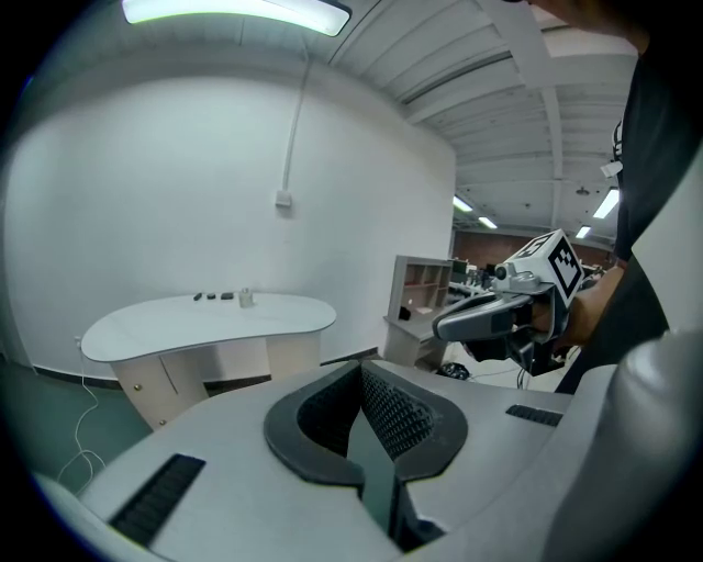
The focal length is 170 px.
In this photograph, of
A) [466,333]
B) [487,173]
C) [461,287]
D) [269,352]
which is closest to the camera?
[466,333]

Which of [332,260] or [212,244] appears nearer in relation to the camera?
[212,244]

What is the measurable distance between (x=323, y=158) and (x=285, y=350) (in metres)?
1.209

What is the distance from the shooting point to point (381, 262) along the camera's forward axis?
1.454m

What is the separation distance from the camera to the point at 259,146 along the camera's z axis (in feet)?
2.501

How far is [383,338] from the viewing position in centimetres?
172.4

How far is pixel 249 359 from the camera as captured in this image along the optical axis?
1036mm

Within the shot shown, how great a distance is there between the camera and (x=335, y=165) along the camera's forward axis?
1.029 meters

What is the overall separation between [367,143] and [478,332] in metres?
1.487

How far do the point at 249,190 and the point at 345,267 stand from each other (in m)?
0.836

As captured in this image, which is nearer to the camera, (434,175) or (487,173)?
(434,175)

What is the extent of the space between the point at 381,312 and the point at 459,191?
3354 millimetres

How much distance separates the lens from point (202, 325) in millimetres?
522

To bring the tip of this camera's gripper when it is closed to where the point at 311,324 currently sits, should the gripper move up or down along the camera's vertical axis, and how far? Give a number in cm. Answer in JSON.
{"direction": "down", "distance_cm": 13.4}

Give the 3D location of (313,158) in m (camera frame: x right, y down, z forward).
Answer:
(-0.269, -0.816, 0.943)

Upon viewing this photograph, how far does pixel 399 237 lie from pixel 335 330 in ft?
3.346

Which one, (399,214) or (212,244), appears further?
(399,214)

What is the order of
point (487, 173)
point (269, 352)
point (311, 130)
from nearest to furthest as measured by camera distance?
1. point (269, 352)
2. point (311, 130)
3. point (487, 173)

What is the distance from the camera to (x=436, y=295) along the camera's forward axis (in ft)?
6.206

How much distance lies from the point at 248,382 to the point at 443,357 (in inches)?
78.99

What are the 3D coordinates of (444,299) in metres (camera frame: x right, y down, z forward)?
(1.154, 0.235, 1.965)

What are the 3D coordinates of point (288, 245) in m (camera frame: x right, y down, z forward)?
(-0.426, -0.231, 1.021)

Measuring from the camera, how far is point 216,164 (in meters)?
0.673

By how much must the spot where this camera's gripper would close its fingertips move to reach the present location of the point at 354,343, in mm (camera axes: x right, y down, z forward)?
(-6, 537, 1402)

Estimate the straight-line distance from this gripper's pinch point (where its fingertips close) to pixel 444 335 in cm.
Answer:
10.3

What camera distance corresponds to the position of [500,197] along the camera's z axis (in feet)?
8.421

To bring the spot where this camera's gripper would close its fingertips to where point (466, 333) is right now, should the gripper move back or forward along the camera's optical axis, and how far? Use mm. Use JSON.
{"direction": "forward", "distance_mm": 40}
